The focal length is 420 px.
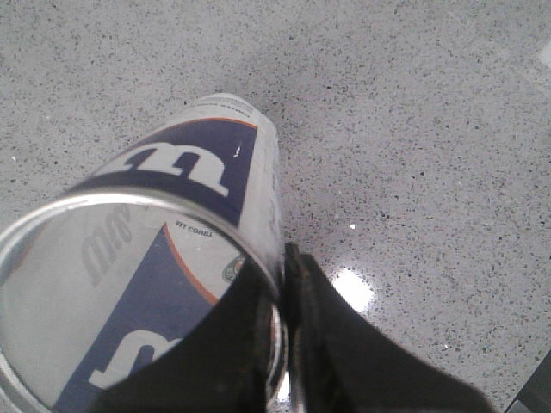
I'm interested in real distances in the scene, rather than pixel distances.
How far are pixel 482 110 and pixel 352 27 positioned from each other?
122mm

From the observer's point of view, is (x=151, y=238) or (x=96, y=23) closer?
(x=151, y=238)

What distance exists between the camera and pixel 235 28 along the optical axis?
1.117 feet

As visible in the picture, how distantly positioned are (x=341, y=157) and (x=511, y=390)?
0.656 ft

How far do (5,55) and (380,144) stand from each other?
0.30 meters

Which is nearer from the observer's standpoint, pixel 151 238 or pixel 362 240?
pixel 151 238

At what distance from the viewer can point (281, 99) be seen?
33.0 centimetres

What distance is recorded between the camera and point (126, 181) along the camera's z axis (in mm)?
109

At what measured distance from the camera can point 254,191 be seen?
13.0 cm

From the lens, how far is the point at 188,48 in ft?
1.10

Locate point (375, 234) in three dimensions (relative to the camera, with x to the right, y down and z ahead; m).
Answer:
(0.073, 0.035, 0.311)

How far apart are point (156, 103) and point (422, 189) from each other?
213 mm

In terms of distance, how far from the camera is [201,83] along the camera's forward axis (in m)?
0.33

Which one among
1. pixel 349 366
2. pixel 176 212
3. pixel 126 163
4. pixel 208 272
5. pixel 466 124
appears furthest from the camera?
pixel 466 124

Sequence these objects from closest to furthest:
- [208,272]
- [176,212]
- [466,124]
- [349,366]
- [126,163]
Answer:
[349,366] < [176,212] < [126,163] < [208,272] < [466,124]

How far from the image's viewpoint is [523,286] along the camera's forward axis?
0.30 metres

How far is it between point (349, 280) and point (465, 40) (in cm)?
21.4

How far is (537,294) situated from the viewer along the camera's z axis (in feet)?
1.00

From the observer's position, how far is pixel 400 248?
1.014 ft

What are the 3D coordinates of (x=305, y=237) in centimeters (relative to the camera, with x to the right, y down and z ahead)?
(2.1, 3.7, 30.9)

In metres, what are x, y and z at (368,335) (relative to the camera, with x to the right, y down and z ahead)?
(0.017, 0.028, 0.079)

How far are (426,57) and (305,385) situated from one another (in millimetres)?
316
